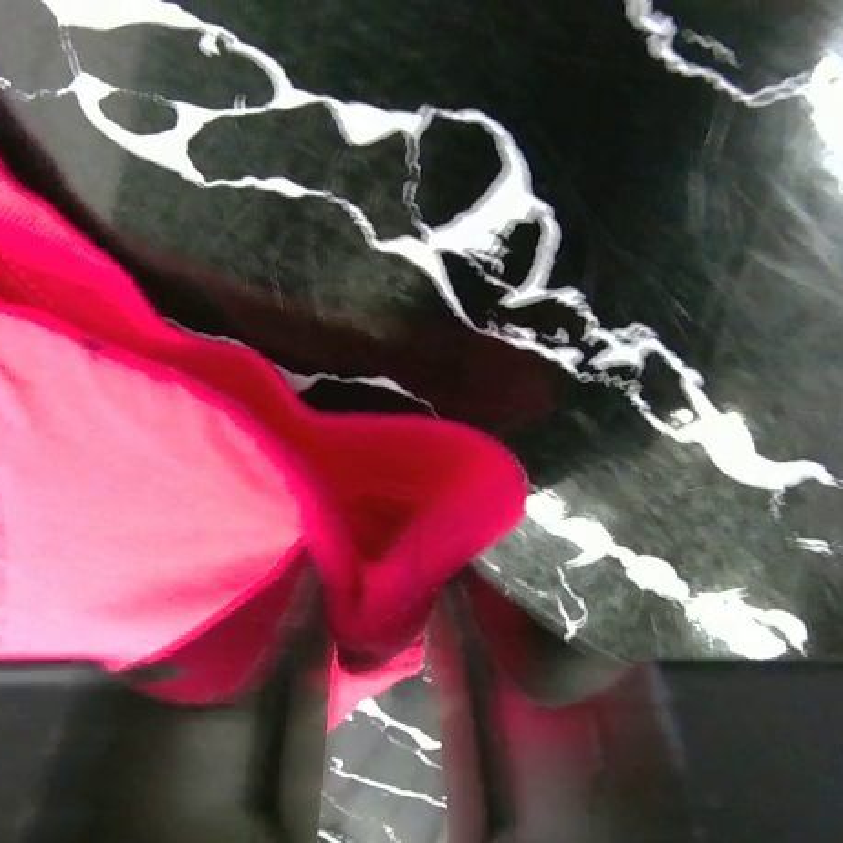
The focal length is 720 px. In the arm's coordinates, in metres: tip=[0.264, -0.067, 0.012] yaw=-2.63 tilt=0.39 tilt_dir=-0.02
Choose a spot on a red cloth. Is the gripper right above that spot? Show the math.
Red cloth: pixel (42, 473)
Going straight down, the gripper lands at: (388, 522)
Offset right in the picture ≈ -0.079 m
Offset up in the picture ≈ 0.003 m
Picture right, in the arm's axes = (cos(yaw), sin(yaw)) = (cos(-2.63), sin(-2.63)) = (-0.872, -0.490)
Picture up, in the arm's axes = (-sin(yaw), cos(yaw)) = (0.490, -0.872)
Move = offset right × picture right + offset up × picture up = -0.079 × (-0.872, -0.490) + 0.003 × (0.490, -0.872) = (0.070, 0.036) m
New position = tip + move = (0.264, -0.067) + (0.070, 0.036) = (0.334, -0.031) m
Length of the move = √(0.070² + 0.036²) = 0.079 m
Lined up (within 0.02 m)? 0.079 ≥ 0.02, so no
